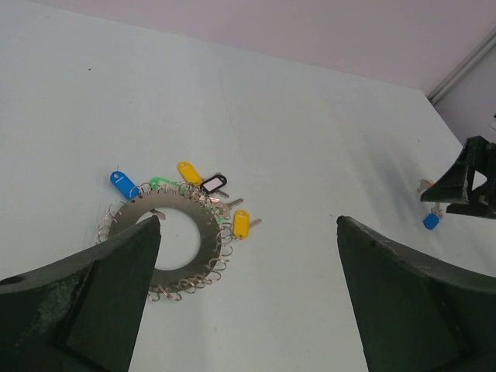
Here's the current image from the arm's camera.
how far forward along the gripper's axis is the yellow key at x=190, y=174 relative to the finger tips
(Unit: mm) 219 millimeters.
Which direction, left or right, aligns the end effector with the yellow key at x=190, y=174? Left.
